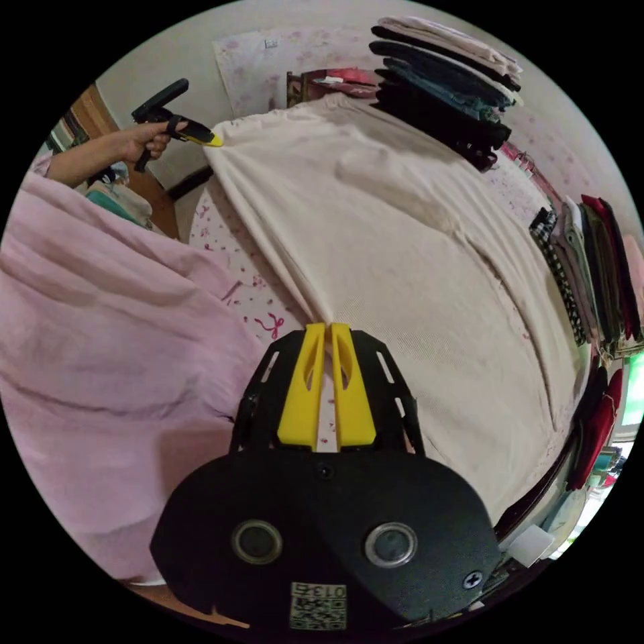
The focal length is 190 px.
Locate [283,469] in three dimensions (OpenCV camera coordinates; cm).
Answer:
(-1.1, 4.1, 4.5)

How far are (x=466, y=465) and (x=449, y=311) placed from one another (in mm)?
233

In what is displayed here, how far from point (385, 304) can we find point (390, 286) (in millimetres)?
23

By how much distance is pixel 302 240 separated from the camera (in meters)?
0.221

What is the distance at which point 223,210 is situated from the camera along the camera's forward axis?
0.802 feet

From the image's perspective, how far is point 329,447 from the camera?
195mm

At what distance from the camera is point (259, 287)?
0.752 feet

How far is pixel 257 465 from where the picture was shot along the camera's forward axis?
0.149 ft

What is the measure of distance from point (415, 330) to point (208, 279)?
0.268 metres

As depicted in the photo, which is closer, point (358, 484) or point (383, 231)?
point (358, 484)

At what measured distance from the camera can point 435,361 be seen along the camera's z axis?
20.5cm

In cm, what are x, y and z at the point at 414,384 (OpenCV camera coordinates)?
(10.9, 6.7, 20.0)

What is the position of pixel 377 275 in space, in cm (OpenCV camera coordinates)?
(6.6, -6.2, 21.5)

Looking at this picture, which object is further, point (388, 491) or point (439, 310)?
point (439, 310)

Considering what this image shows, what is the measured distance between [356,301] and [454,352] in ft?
0.474

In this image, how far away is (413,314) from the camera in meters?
0.209

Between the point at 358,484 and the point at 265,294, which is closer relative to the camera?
the point at 358,484

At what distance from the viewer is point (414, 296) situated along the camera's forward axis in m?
0.211

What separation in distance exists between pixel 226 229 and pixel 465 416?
0.438m

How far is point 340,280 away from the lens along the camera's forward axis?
21.7cm

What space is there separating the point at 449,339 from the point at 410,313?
0.065 meters
